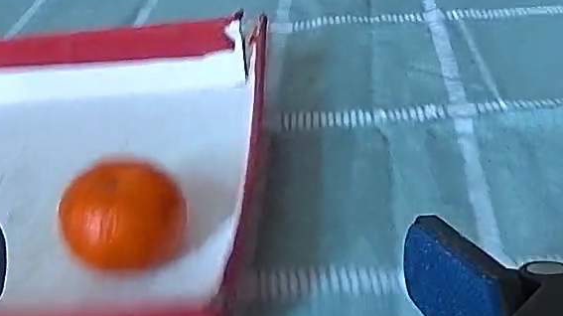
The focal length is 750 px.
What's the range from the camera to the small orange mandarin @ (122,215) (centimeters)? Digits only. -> 23.7
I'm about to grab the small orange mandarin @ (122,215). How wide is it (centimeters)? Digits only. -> 4.4
